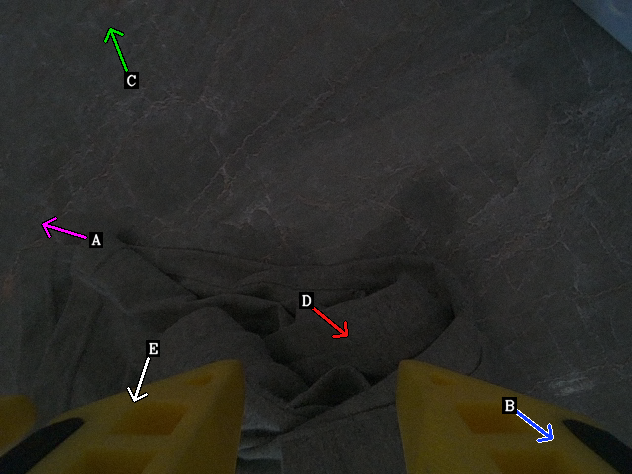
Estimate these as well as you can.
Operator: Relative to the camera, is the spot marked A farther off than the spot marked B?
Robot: Yep.
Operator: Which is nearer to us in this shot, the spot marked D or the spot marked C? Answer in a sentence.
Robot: The spot marked D is closer to the camera.
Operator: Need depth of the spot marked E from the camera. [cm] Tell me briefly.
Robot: Around 7.0 centimetres.
